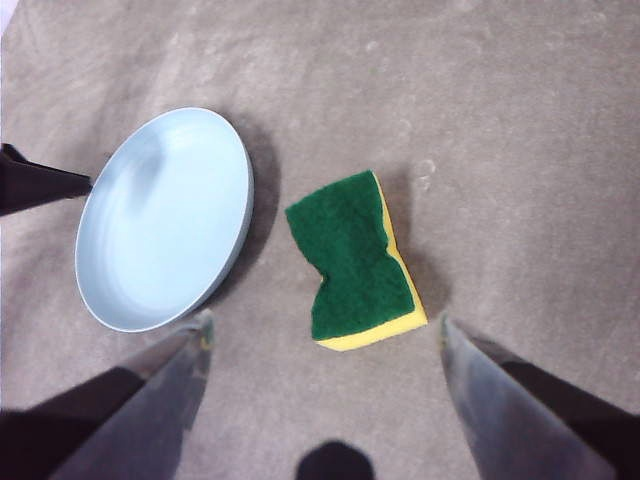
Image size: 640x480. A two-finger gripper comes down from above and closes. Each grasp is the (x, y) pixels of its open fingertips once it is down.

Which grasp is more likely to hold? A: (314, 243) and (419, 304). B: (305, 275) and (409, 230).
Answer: B

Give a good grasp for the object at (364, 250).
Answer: [[307, 285], [416, 241]]

